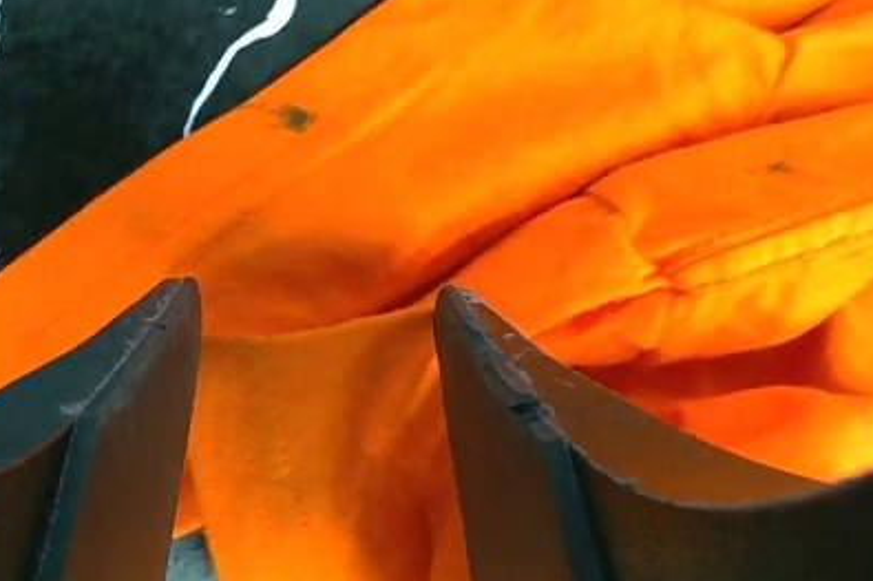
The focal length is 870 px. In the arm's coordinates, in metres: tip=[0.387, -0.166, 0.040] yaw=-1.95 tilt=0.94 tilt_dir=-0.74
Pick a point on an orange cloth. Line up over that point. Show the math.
Orange cloth: pixel (719, 151)
Spot straight below the gripper: (283, 303)
Gap right in the picture: about 0.077 m
Gap up in the picture: about 0.029 m
Picture right, in the arm's axes = (cos(yaw), sin(yaw)) = (cos(-1.95), sin(-1.95)) = (-0.370, -0.929)
Picture up, in the arm's axes = (-sin(yaw), cos(yaw)) = (0.929, -0.370)
Move = gap right * picture right + gap up * picture up = 0.077 * (-0.370, -0.929) + 0.029 * (0.929, -0.370) = (-0.002, -0.082) m
New position = tip + move = (0.387, -0.166) + (-0.002, -0.082) = (0.385, -0.248) m
Distance to move = sqrt((-0.002)^2 + (-0.082)^2) = 0.082 m
Lined up before the move (within 0.02 m)? 0.082 >= 0.02, so no
